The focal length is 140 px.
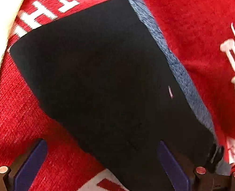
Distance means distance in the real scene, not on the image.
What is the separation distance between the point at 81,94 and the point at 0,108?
0.082m

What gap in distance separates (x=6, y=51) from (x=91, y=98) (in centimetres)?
10.3

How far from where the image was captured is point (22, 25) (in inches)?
4.79

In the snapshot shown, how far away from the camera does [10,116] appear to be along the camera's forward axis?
0.347 ft

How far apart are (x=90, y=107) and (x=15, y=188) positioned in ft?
0.348

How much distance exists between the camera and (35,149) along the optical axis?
3.33 inches

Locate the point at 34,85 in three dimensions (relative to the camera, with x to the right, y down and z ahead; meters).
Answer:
(-0.077, -0.010, 0.120)

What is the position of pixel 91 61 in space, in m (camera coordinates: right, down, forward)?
(-0.027, -0.037, 0.155)

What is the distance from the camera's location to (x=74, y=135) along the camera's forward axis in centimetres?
13.6

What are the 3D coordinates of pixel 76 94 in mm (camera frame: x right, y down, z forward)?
(-40, -1, 140)

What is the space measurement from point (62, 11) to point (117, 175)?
0.214 meters

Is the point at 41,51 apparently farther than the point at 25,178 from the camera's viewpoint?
Yes

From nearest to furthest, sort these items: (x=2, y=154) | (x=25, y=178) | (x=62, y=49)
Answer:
(x=25, y=178) < (x=2, y=154) < (x=62, y=49)

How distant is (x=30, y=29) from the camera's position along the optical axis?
0.127 m

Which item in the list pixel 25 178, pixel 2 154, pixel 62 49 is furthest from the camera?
pixel 62 49

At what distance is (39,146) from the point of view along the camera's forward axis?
0.092m

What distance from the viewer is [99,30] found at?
6.56 inches

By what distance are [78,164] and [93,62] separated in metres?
0.112

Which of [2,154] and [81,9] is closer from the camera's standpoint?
[2,154]

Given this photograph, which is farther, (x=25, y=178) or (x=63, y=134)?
(x=63, y=134)

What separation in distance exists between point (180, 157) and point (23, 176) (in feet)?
0.329

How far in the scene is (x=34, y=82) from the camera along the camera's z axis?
0.120 meters

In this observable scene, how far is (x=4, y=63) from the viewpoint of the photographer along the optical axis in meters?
0.107
